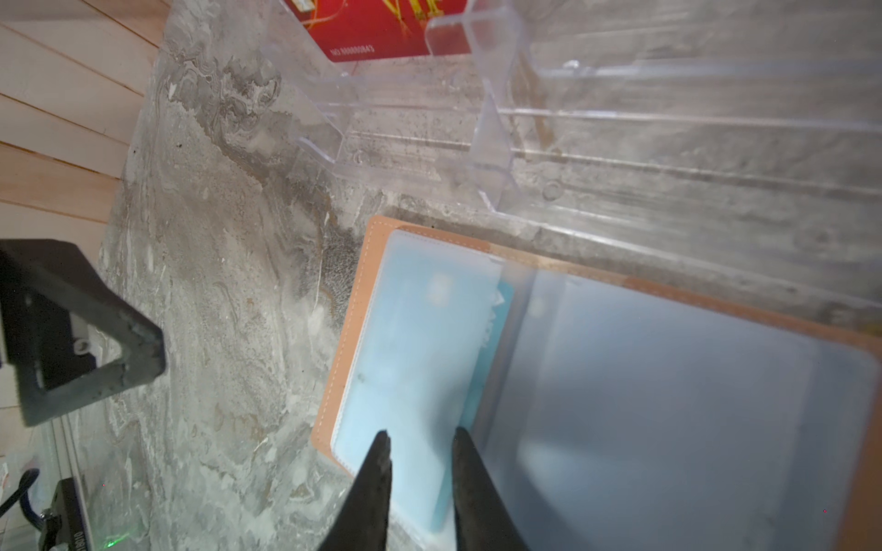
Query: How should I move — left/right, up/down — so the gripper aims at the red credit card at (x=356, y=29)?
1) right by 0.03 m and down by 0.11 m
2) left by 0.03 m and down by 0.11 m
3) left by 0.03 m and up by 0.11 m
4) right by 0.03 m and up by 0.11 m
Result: 3
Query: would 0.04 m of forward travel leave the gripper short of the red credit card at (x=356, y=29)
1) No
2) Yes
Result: 2
